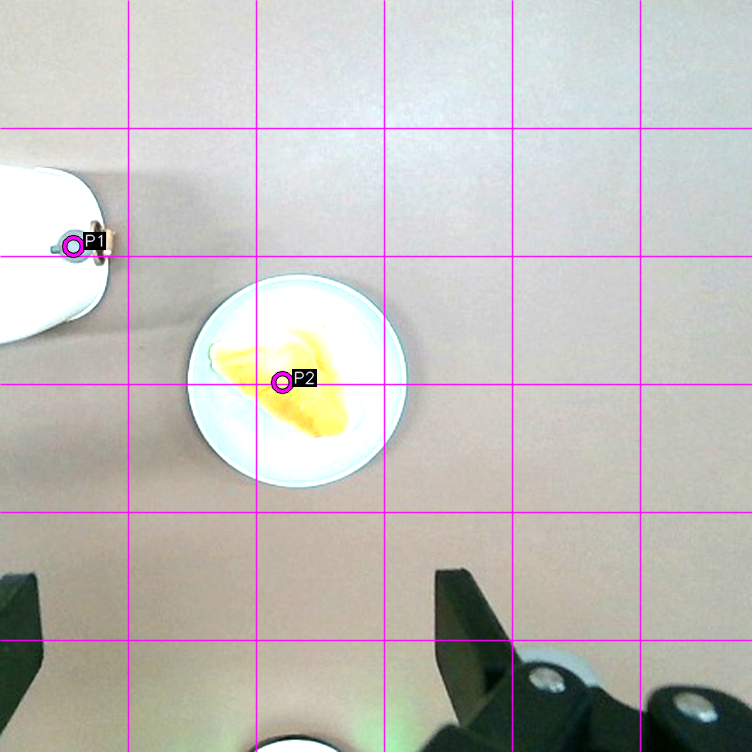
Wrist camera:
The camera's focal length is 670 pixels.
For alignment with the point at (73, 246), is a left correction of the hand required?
yes
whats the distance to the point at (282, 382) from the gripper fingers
The gap between the jaw tips and the point at (282, 382) is about 43.7 centimetres.
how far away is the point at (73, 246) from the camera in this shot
Seen from the camera, the point at (73, 246) lies at a depth of 47.4 centimetres.
